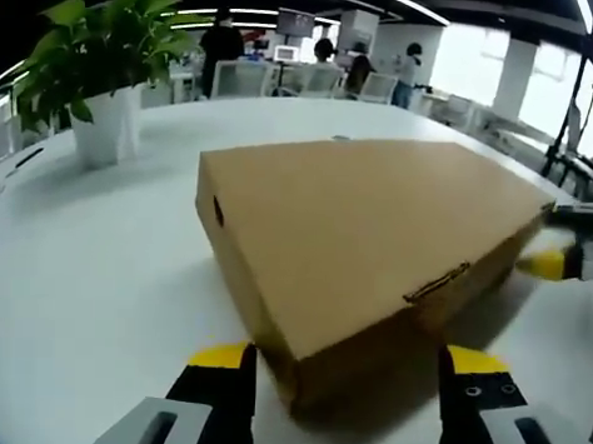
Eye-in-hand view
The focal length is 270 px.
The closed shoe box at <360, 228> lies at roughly 115 millimeters from the camera.
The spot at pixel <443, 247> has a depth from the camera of 109 millimeters.
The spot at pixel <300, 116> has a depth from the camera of 696 millimeters.
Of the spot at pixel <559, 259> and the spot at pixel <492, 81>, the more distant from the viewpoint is the spot at pixel <492, 81>.
